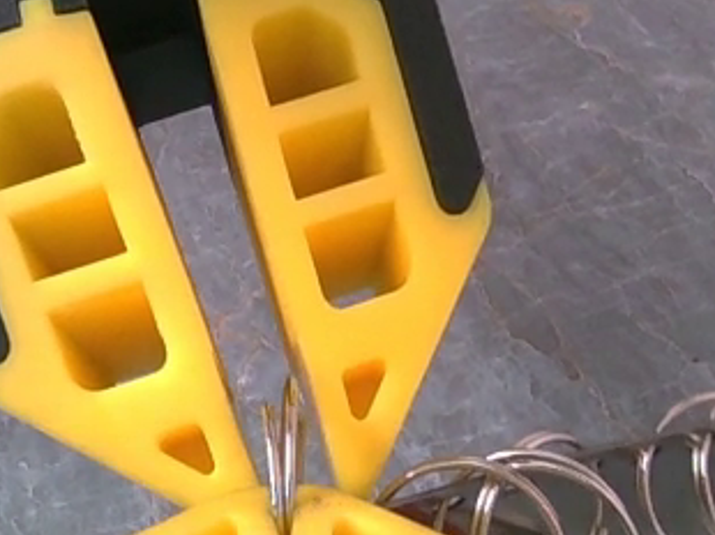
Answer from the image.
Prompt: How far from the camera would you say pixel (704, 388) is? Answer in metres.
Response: 0.308

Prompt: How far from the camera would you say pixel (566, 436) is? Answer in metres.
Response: 0.299

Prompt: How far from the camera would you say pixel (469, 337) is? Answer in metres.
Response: 0.334

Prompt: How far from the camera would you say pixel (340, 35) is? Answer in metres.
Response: 0.104

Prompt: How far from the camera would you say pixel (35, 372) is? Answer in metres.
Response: 0.096

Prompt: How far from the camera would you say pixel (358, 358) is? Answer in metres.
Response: 0.102

